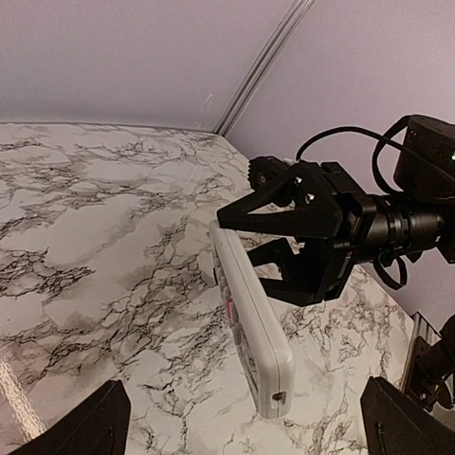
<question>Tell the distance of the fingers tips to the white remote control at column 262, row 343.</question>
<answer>3.8 centimeters</answer>
